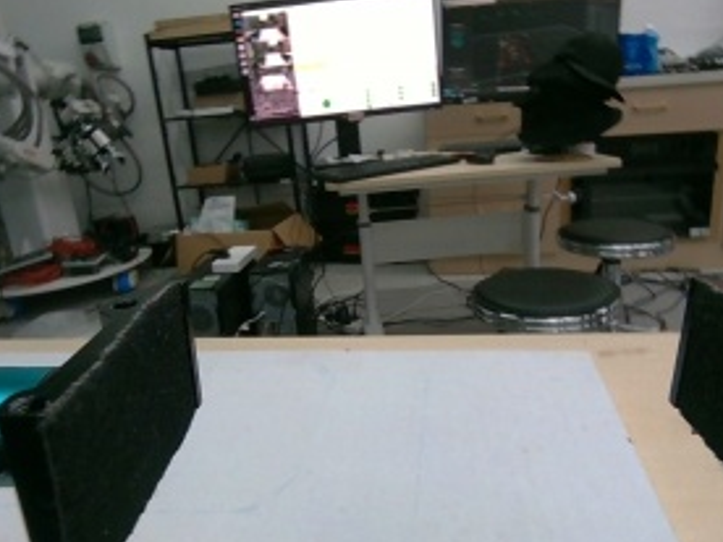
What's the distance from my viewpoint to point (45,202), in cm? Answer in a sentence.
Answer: Relative to the camera, point (45,202) sits at a depth of 292.5cm.
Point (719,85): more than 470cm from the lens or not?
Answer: no
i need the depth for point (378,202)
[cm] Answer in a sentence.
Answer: The range from the camera to point (378,202) is 274.8cm.
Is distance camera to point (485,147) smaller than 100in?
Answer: yes
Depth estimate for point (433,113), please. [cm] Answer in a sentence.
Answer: The depth of point (433,113) is 259.4cm.
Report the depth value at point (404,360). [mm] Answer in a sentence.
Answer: The distance between the lens and point (404,360) is 456mm.
